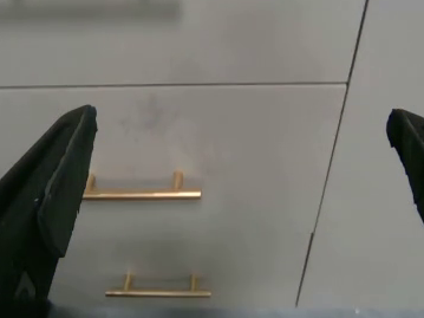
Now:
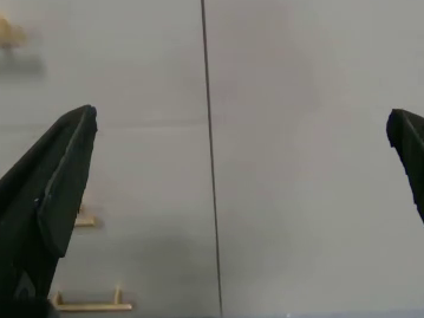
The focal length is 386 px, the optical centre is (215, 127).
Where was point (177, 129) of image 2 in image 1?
[307, 90]
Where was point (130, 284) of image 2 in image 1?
[207, 271]
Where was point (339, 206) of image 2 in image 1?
out of view
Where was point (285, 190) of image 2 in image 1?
[401, 166]
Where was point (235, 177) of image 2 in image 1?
[353, 150]
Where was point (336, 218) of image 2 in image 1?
out of view
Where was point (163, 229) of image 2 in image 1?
[260, 209]
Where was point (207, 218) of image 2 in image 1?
[310, 196]
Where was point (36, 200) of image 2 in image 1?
on the gripper
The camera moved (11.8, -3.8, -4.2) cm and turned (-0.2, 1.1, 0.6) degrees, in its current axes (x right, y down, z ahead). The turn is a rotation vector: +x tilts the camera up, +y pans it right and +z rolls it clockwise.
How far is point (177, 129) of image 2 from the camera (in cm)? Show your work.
In image 1: (307, 90)
Lens distortion: small
With the camera's turn undone = (307, 90) rotated by (0.2, -1.1, -0.6) degrees = (299, 88)
Disparity in x = 299 - 177 = 122 px
Pixels from centre = 299 - 215 = 84 px
Depth = (focal length × move right - pixels from centre × move ahead) / disparity = (386 × 11.8 - 84 × (-4.2)) / 122 = (4554.8 - (-352.8)) / 122 = 4907.6 / 122 = 40.2 cm
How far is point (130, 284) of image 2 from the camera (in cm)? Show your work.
In image 1: (207, 271)
Lens distortion: small
With the camera's turn undone = (207, 271) rotated by (0.2, -1.1, -0.6) degrees = (201, 270)
Disparity in x = 201 - 130 = 71 px
Pixels from centre = 201 - 215 = -14 px
Depth = (focal length × move right - pixels from centre × move ahead) / disparity = (386 × 11.8 - (-14) × (-4.2)) / 71 = (4554.8 - 58.8) / 71 = 4496 / 71 = 63.3 cm
